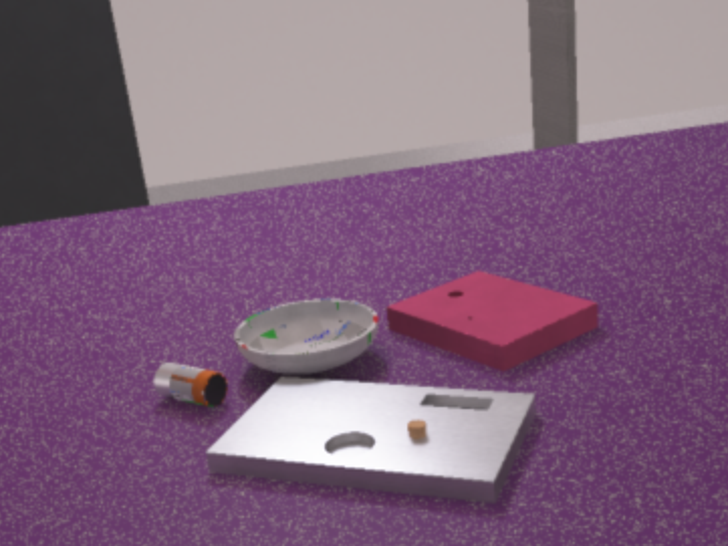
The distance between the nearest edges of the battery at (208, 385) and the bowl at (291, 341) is 1.0 inches.
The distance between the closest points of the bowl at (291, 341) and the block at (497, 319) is 1.0 inches.
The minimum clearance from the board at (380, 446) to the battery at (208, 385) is 1.5 inches.
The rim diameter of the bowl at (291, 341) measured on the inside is 4.1 inches.
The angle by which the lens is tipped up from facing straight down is 71 deg.
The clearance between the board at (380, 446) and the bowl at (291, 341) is 0.3 inches.
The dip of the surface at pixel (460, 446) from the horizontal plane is 0 deg.
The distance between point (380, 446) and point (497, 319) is 7.8 inches.
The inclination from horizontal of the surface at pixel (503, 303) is 0 deg.
